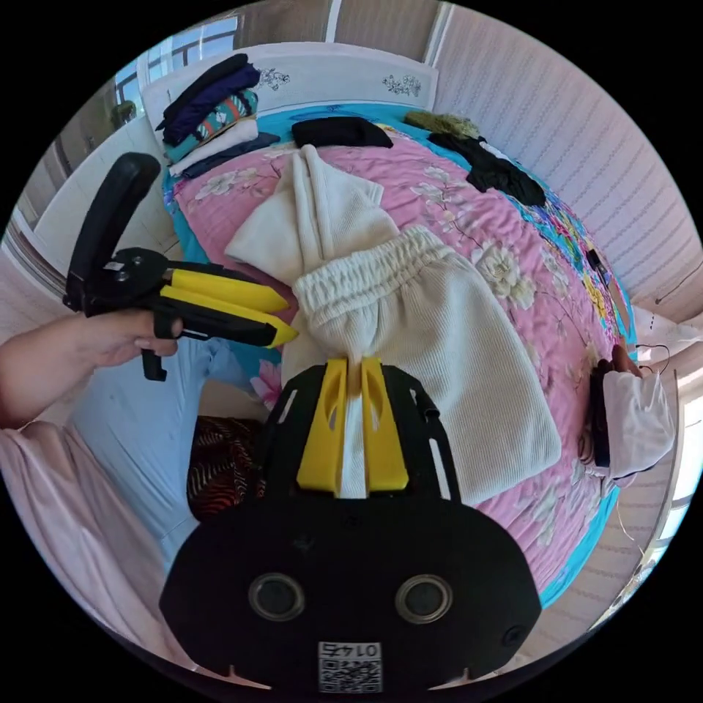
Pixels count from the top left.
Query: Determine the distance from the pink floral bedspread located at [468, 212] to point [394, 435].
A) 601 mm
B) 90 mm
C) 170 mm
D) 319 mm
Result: A
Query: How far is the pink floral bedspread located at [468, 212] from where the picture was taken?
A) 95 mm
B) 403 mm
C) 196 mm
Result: B
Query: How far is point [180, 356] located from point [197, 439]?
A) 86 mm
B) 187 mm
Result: B
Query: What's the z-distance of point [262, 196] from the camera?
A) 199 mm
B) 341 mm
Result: B
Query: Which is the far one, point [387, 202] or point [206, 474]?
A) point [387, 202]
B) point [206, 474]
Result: A
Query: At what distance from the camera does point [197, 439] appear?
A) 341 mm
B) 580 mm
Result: A
